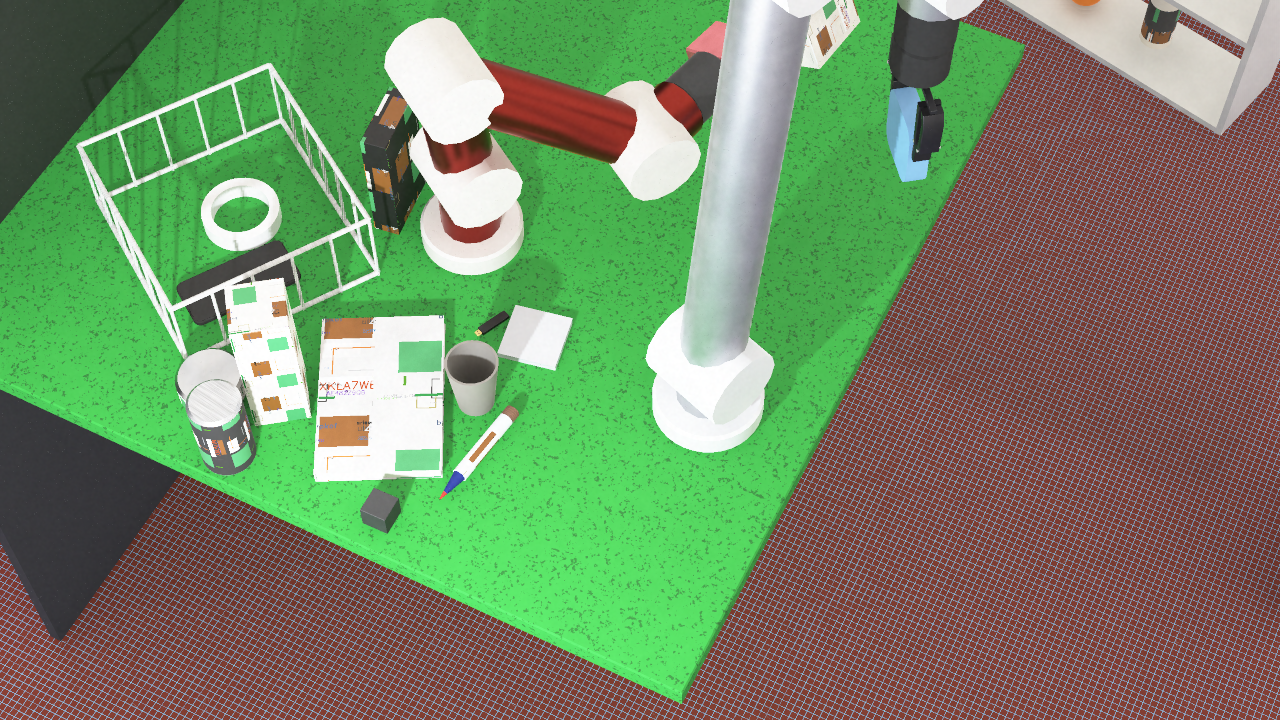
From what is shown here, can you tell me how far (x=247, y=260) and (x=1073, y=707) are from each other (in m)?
1.50

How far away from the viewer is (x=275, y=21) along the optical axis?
2963 millimetres

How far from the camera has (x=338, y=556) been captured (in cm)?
348.9

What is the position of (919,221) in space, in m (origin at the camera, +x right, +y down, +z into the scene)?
(0.366, -0.182, 2.775)

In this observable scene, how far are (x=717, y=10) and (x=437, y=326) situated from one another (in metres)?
0.66

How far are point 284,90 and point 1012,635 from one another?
58.45 inches

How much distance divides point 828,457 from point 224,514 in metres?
1.02

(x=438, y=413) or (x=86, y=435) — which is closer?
(x=438, y=413)

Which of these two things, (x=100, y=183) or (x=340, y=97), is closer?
(x=100, y=183)

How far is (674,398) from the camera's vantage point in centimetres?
258.6

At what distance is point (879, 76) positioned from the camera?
9.545 ft

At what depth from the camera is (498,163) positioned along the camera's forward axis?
259.4 centimetres

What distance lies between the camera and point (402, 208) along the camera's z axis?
2.74 metres

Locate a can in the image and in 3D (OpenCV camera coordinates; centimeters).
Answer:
(221, 427), at (-48.9, 7.9, 247.2)

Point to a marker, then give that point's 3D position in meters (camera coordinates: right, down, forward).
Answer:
[481, 448], at (-0.192, 0.107, 2.567)

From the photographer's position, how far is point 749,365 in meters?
2.48

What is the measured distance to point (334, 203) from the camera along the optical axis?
2781 mm

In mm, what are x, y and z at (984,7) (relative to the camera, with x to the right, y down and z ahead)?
(674, -690, 4144)

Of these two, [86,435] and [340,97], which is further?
[86,435]
